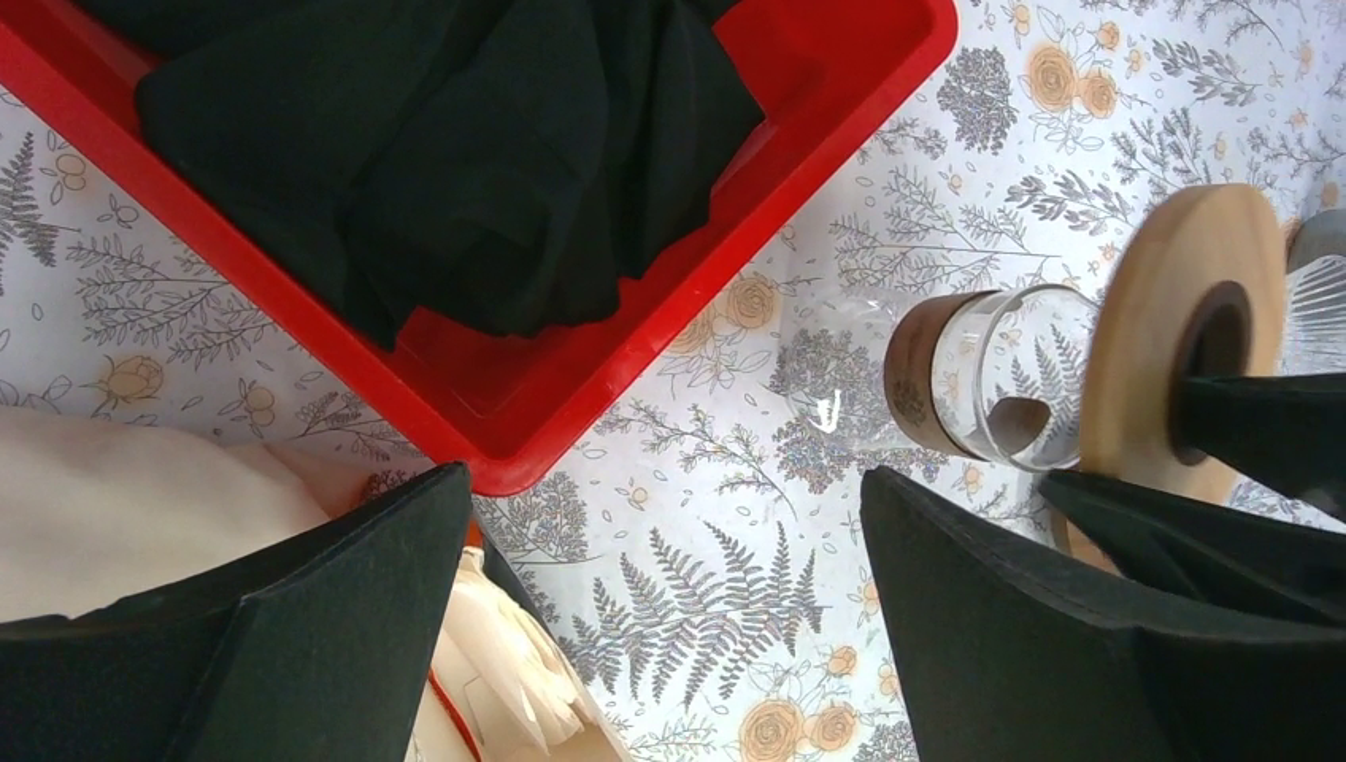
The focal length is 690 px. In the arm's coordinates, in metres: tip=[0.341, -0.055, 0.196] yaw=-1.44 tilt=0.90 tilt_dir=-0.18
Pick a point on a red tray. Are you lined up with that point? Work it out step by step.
Red tray: pixel (524, 429)
Where the gripper would land if lowered straight down: (564, 432)
Offset right in the image: about -0.011 m
Offset up in the image: about 0.000 m
Image right, in the arm's axes = (cos(yaw), sin(yaw)) = (cos(-1.44), sin(-1.44)) = (0.130, -0.991)
Image up, in the arm's axes = (-sin(yaw), cos(yaw)) = (0.991, 0.130)
Move = offset right * image right + offset up * image up = -0.011 * (0.130, -0.991) + 0.000 * (0.991, 0.130) = (-0.001, 0.011) m
New position = tip + move = (0.341, -0.055) + (-0.001, 0.011) = (0.340, -0.044) m
Distance to move = sqrt((-0.001)^2 + 0.011^2) = 0.011 m
Lined up (within 0.02 m)? 0.011 < 0.02, so yes
